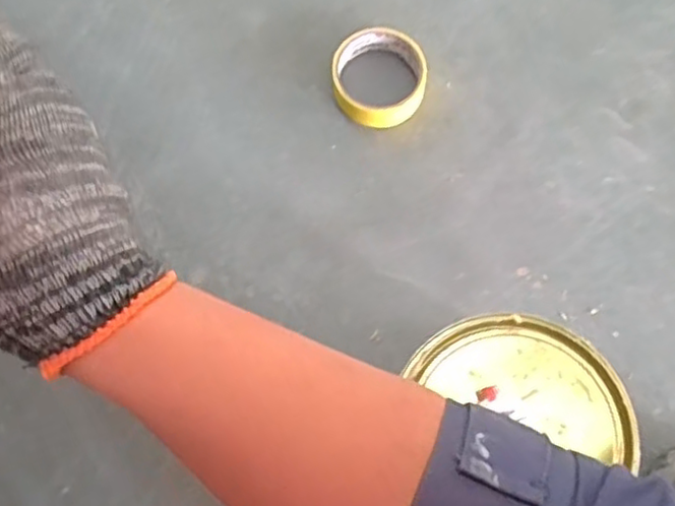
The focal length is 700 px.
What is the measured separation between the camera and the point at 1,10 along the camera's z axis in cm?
70.9

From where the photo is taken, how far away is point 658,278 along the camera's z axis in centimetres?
63.6

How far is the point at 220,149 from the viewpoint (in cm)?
66.8

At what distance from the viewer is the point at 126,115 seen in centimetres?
67.8

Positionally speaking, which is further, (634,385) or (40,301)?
(634,385)

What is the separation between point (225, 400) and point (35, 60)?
143 millimetres

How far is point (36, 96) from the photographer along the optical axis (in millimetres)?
236

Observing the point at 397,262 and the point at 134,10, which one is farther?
the point at 134,10

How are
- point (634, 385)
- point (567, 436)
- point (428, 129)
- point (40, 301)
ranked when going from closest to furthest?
1. point (40, 301)
2. point (567, 436)
3. point (634, 385)
4. point (428, 129)

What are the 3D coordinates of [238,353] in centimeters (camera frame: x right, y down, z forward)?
(-3.5, 3.6, 25.0)

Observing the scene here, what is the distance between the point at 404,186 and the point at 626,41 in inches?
10.82

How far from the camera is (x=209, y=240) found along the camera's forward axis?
2.089ft

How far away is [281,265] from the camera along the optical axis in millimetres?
630

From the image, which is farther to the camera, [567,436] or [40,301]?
[567,436]

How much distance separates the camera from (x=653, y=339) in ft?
2.004

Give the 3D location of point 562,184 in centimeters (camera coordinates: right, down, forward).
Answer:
(21.3, -6.5, 66.2)

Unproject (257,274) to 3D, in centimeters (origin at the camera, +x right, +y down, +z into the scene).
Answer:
(-7.1, 2.0, 62.6)

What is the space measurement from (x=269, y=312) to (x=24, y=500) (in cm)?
25.6

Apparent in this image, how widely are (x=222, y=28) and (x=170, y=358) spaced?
52.9 cm

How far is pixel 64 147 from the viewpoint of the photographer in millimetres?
240

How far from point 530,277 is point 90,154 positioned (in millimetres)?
463

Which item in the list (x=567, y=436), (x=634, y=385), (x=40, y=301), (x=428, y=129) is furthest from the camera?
(x=428, y=129)

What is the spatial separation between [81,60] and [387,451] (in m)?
0.590
